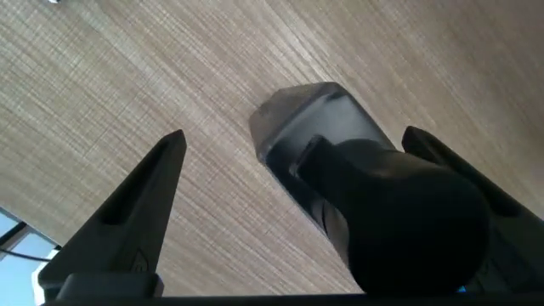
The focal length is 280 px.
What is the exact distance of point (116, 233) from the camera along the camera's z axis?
0.07 metres

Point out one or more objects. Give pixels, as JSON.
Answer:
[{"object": "bottle", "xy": [328, 127]}]
